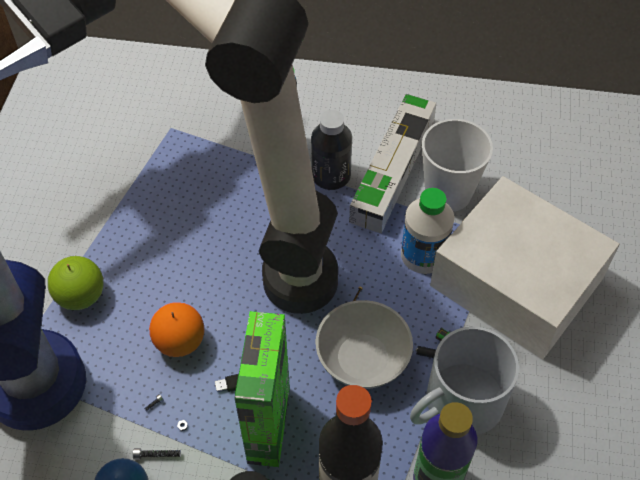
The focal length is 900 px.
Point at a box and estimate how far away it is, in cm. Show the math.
Pixel: (522, 265)
Endpoints: (461, 223), (584, 303)
Span in the image = sqrt((584 - 461)^2 + (303 - 223)^2) = 147 px
True span: about 16.6 cm
Distance = focal length * true span / span in the image = 900 * 16.6 / 147 = 101.6 cm
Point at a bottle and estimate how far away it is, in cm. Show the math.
Pixel: (447, 445)
Endpoints: (422, 438), (474, 450)
Span in the image = sqrt((474 - 422)^2 + (450 - 438)^2) = 53 px
True span: about 5.0 cm
Distance = focal length * true span / span in the image = 900 * 5.0 / 53 = 84.9 cm
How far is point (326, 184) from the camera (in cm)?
117.9
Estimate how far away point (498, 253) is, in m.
1.038
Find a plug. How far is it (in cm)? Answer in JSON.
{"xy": [227, 383], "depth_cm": 102.2}
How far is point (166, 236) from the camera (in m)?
1.146
